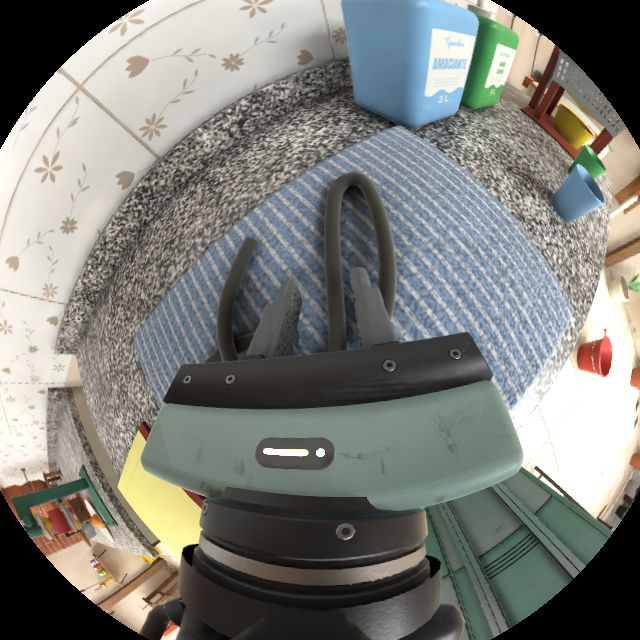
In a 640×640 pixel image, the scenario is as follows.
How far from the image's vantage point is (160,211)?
0.280 m

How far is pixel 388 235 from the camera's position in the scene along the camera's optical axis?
0.156 metres

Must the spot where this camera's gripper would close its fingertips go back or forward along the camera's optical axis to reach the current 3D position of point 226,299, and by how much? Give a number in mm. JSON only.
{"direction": "forward", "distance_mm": 24}

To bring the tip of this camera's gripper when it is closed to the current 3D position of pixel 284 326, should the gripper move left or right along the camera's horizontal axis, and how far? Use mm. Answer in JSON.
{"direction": "left", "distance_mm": 22}

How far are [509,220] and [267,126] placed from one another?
1.275 feet

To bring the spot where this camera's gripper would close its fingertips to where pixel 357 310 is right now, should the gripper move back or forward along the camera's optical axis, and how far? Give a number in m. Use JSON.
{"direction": "back", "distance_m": 0.047}

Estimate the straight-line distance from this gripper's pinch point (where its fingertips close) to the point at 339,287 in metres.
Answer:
0.022

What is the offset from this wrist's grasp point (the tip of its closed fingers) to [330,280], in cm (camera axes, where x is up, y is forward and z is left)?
(0.7, 1.9, -0.5)

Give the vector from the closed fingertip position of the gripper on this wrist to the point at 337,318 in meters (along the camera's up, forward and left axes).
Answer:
(-0.023, 0.014, -0.010)

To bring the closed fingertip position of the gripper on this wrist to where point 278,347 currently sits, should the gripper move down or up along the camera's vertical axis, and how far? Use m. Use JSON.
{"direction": "down", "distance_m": 0.037}

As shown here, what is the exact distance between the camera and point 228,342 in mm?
167

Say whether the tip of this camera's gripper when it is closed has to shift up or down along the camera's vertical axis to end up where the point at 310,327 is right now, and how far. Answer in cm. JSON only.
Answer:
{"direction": "down", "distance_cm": 3.0}

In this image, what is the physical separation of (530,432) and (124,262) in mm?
1923

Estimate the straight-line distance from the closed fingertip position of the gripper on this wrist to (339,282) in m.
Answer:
0.023

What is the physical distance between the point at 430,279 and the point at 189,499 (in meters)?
0.410

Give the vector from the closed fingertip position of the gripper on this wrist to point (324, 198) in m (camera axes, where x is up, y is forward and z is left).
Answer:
(0.097, 0.045, -0.001)

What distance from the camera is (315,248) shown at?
19.0cm

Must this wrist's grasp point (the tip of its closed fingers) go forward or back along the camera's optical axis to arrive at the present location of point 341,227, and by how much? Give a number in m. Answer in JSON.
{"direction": "forward", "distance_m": 0.038}

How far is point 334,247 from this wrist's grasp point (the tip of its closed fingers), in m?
0.043

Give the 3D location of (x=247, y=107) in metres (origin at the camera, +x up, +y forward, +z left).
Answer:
(0.342, 0.218, 0.117)
